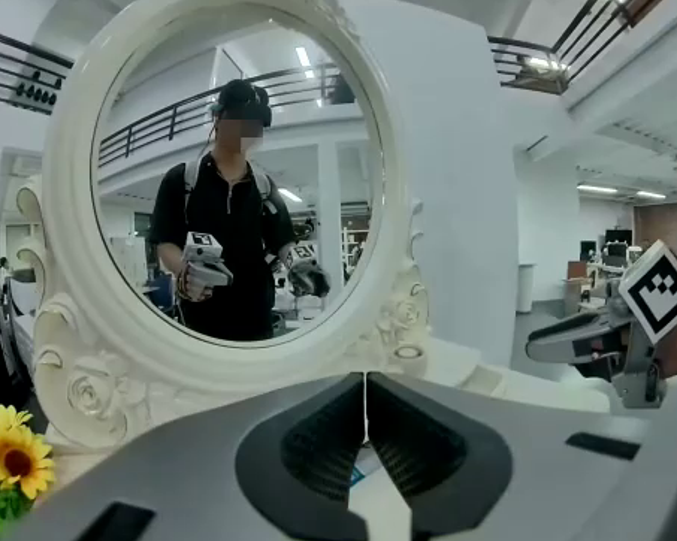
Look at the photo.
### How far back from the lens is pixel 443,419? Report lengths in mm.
58

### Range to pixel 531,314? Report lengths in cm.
264.7

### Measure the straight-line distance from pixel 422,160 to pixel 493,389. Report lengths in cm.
66.3

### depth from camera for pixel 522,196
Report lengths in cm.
274.1

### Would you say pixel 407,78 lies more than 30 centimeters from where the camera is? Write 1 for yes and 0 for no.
1

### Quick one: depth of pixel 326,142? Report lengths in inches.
105.4

